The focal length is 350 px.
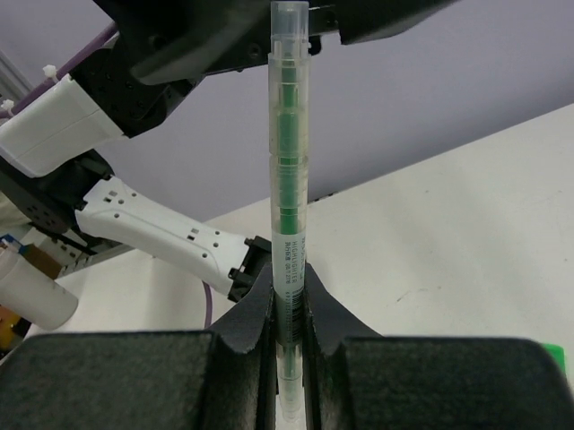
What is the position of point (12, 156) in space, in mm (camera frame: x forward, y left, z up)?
(322, 260, 59)

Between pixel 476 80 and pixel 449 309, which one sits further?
pixel 476 80

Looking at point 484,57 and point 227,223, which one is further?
point 227,223

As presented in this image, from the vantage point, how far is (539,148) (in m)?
0.574

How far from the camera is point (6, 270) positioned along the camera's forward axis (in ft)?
1.932

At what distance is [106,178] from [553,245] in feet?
1.854

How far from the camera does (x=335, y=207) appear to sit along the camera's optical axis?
0.654m

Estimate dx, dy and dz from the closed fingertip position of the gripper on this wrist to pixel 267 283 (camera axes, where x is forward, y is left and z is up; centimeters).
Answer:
(-3.1, 0.7, -0.3)

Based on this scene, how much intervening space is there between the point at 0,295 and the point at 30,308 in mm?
55

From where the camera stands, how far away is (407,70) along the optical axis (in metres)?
0.588

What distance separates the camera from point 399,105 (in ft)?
2.058

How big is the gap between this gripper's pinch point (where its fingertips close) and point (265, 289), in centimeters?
3.9

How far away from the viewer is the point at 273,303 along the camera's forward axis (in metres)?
0.101

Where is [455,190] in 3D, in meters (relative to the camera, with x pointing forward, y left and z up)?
(0.577, -0.265, 0.050)

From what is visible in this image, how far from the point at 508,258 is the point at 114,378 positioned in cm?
52.6

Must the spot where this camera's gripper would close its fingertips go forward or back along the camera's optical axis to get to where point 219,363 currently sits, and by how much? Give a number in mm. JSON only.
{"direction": "back", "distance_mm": 112}

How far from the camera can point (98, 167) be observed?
40.0 cm

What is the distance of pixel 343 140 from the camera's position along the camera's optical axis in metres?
0.661

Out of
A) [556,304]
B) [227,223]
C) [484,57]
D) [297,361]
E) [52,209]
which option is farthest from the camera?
[227,223]

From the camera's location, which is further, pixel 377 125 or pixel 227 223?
pixel 227 223

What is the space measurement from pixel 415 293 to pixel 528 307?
0.130m

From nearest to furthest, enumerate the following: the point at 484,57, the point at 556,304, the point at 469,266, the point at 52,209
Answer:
the point at 52,209 < the point at 556,304 < the point at 469,266 < the point at 484,57

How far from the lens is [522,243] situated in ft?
1.543

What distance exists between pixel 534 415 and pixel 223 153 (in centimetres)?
65.4

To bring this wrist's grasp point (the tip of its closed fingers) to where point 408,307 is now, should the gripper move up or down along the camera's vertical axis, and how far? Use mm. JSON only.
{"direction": "down", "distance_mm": 98}

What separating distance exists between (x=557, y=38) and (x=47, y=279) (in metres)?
1.002

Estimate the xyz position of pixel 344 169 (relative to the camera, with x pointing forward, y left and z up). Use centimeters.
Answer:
(70.6, -10.1, 10.1)
